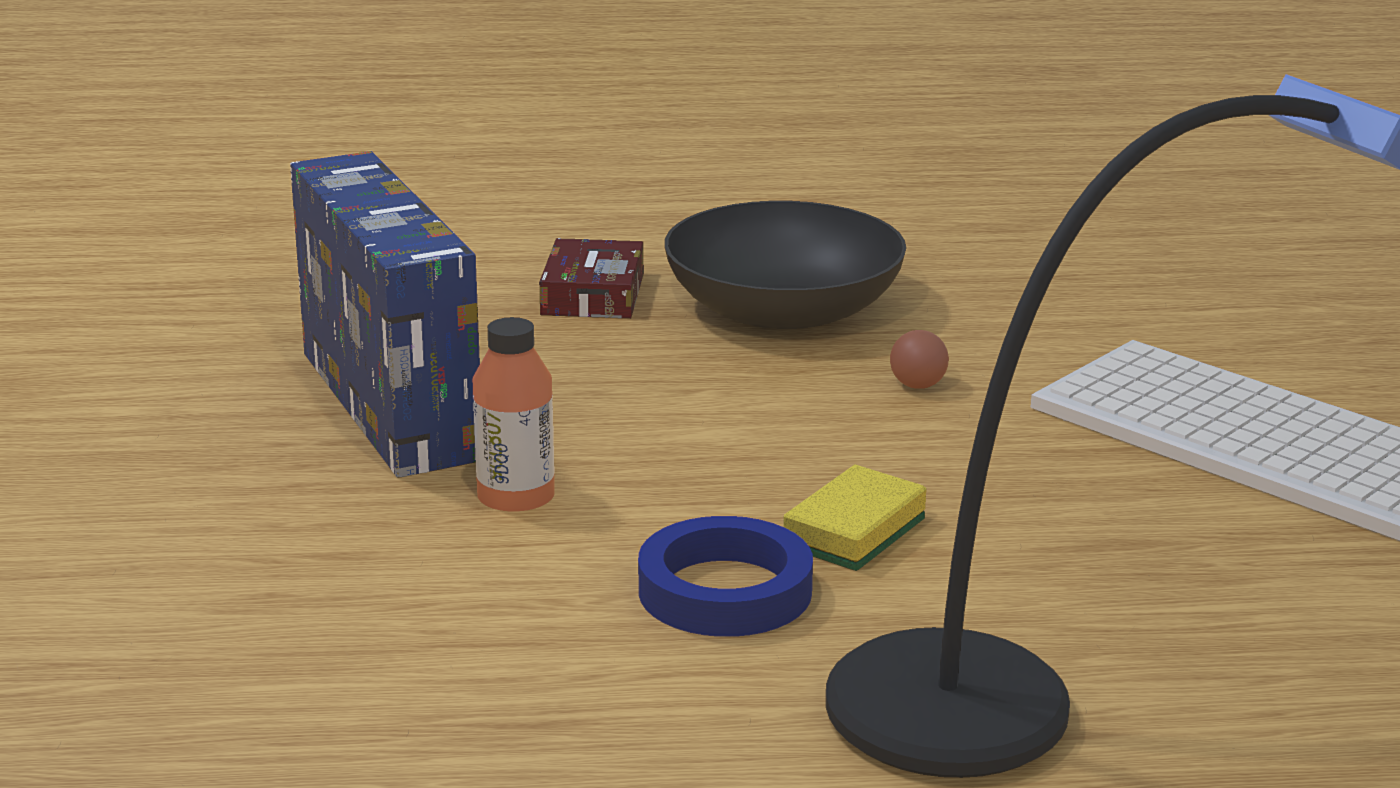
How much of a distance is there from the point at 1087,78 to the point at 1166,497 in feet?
3.006

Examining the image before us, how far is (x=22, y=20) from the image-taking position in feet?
8.324

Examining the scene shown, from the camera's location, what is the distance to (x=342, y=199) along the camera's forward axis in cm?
161.0

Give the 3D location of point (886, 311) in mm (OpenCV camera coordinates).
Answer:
(147, -65, 1825)

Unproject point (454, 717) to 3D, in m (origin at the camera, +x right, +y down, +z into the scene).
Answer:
(-0.138, 0.181, 1.303)

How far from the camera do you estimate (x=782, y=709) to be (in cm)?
131.2

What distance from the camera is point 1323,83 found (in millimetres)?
2358

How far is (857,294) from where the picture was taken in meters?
1.744

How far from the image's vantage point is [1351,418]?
1616 mm

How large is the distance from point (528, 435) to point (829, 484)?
7.78 inches

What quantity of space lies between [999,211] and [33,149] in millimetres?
893

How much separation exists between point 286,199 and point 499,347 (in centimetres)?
62.1

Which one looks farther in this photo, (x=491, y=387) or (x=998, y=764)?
(x=491, y=387)

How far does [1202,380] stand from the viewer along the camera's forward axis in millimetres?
1672

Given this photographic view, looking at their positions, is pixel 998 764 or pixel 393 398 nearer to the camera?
pixel 998 764

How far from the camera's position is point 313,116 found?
2248 mm

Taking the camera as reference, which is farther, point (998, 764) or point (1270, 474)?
point (1270, 474)
